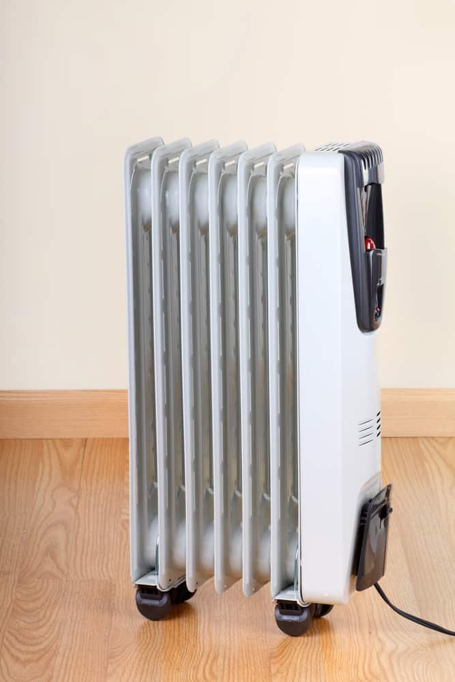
Quick one: the black plastic control housing at (364, 228) or the oil-filled radiator heater, which is bigger?
a. the oil-filled radiator heater b. the black plastic control housing

a.

Please work out how wide the oil-filled radiator heater is.
a. 0.31 meters b. 0.03 meters c. 0.15 meters d. 0.07 meters

a.

What is the length of the metal heating fin at (226, 363) at its widest or tallest, whichever is longer?
a. 1.00 meters b. 1.76 meters c. 0.33 meters d. 0.57 meters

d.

Distance between the metal heating fin at (226, 363) and the black plastic control housing at (364, 228) please
a. 0.26 meters b. 0.38 meters c. 0.12 meters d. 0.18 meters

a.

